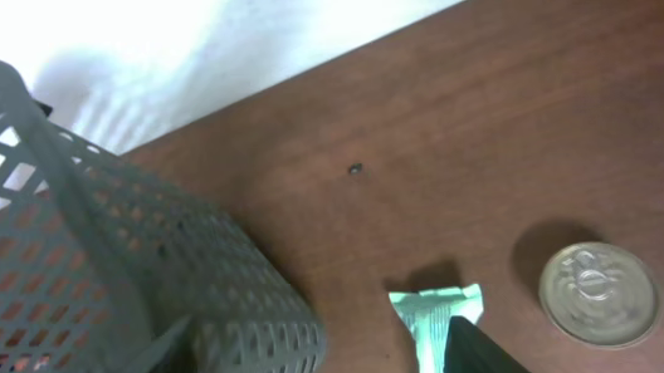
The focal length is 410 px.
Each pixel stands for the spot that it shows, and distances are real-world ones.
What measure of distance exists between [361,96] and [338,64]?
0.054m

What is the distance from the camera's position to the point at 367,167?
0.436 metres

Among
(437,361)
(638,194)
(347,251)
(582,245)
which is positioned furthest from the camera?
(347,251)

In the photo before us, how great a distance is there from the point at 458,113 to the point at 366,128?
9.7 cm

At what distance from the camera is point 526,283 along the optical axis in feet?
1.143

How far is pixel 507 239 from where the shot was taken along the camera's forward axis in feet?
1.192

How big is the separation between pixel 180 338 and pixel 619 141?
389 mm

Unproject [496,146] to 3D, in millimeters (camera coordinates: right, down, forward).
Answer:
(155, -38, 387)

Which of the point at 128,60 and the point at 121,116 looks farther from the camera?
the point at 121,116

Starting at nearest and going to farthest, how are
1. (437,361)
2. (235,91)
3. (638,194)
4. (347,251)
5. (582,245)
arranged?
(437,361), (582,245), (638,194), (347,251), (235,91)

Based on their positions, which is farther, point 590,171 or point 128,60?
point 128,60

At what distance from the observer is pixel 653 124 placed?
340 mm

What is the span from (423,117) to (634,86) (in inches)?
7.18

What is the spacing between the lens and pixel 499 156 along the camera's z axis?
384 mm

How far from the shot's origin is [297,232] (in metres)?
0.450

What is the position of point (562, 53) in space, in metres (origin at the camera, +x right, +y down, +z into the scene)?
(0.217, -0.125, 0.384)

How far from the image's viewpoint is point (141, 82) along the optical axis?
1.526 feet

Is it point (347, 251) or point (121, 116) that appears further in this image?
point (121, 116)

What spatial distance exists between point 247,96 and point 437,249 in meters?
0.309

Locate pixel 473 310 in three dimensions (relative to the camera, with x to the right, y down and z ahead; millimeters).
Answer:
(114, 101, 330)

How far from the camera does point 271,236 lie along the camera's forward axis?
0.463m

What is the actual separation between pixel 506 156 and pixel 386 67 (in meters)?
0.165

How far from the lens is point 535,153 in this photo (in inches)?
14.61
